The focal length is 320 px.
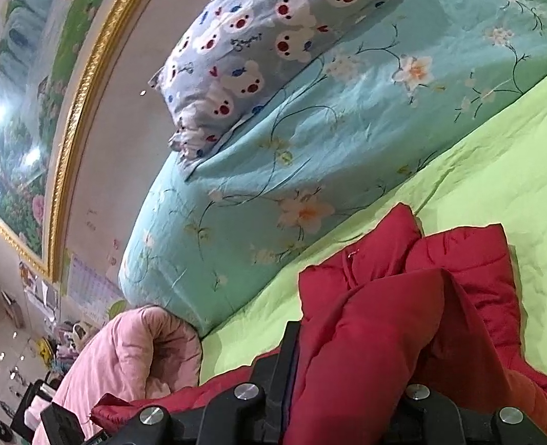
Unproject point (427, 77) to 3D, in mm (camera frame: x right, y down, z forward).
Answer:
(236, -240, 429)

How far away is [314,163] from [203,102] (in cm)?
24.3

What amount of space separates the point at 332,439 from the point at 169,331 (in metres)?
0.94

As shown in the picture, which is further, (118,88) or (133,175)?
(133,175)

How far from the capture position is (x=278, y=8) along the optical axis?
0.45 meters

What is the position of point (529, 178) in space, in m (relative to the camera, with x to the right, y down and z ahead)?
(0.328, -0.067, 0.312)

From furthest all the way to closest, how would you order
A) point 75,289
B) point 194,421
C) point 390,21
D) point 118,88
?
point 75,289
point 118,88
point 390,21
point 194,421

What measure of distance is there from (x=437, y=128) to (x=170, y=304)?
807mm

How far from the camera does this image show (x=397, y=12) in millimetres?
420

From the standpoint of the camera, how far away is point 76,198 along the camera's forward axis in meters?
1.09

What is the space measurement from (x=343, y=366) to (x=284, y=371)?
1.9cm

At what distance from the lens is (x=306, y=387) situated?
0.242 ft

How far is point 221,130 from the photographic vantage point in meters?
0.59

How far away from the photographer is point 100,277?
53.88 inches

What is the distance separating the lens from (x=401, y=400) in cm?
7.0

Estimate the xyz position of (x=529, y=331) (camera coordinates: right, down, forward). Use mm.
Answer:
(247, 104, 222)

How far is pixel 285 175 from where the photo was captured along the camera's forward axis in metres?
0.57

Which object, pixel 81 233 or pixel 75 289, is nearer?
pixel 81 233

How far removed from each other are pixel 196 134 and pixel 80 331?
178.3 centimetres

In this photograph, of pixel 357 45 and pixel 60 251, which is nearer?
pixel 357 45

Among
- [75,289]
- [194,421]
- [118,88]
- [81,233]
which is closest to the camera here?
[194,421]

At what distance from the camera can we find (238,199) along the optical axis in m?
0.62

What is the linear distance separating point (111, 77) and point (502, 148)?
97.7 centimetres
